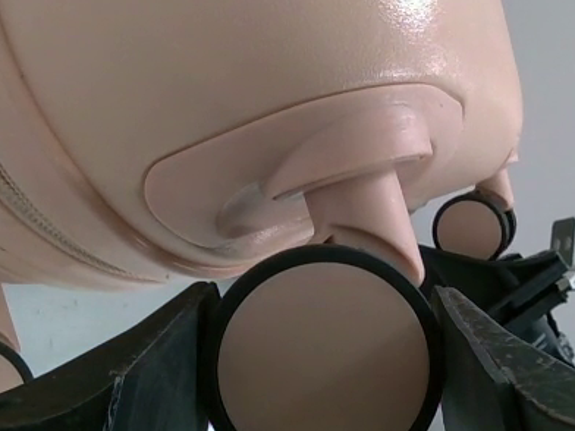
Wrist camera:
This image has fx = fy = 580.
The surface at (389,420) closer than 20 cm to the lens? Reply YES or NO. YES.
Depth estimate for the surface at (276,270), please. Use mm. About 118 mm from the camera.
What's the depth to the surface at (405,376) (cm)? 11.7 cm from the camera.
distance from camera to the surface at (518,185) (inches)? Roughly 29.8 in from the viewpoint.
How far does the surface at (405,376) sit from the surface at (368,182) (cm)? About 4.6 cm, straight-line.
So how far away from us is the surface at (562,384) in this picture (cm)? About 7.7 cm from the camera.
